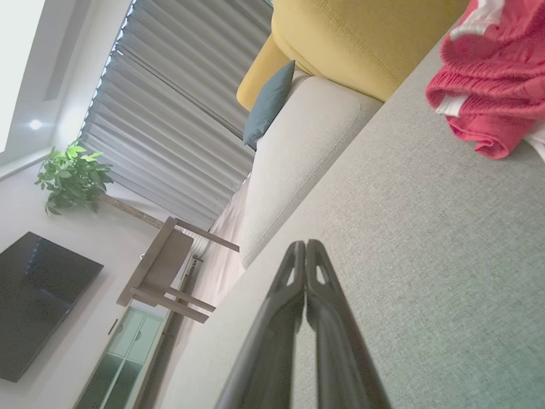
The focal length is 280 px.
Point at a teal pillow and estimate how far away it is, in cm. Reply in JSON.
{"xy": [276, 88], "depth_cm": 165.4}
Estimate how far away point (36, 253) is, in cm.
241.9
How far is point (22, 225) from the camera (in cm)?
258.4
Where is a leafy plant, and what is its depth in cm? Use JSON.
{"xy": [74, 176], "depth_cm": 300.4}
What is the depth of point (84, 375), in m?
2.102
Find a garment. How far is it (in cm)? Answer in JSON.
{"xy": [515, 74], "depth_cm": 13.4}
